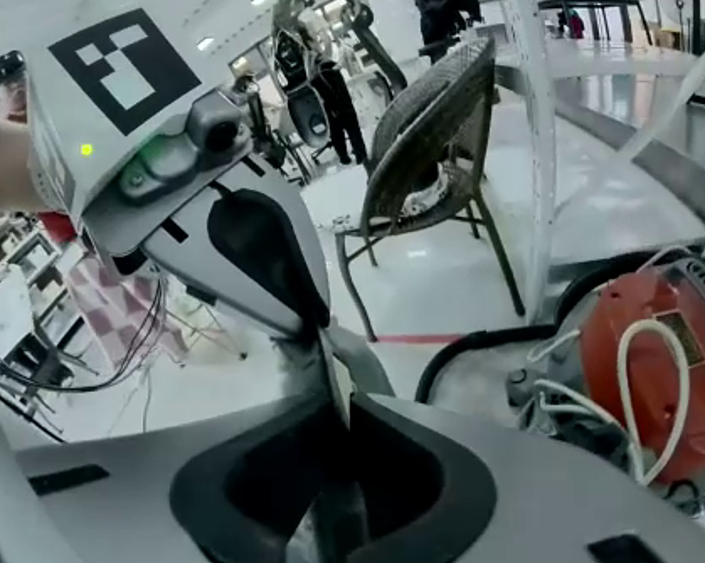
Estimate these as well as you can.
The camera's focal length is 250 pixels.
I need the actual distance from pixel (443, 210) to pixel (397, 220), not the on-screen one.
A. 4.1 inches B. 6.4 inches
A
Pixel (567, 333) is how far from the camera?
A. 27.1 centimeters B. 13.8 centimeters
A
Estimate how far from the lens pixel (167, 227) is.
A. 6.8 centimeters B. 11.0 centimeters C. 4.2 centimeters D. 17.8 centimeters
B
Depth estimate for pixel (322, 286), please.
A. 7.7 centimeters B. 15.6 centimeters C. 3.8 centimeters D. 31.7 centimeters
B
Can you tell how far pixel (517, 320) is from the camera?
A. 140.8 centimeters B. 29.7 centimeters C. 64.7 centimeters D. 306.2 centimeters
C
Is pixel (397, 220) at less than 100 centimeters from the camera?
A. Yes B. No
A
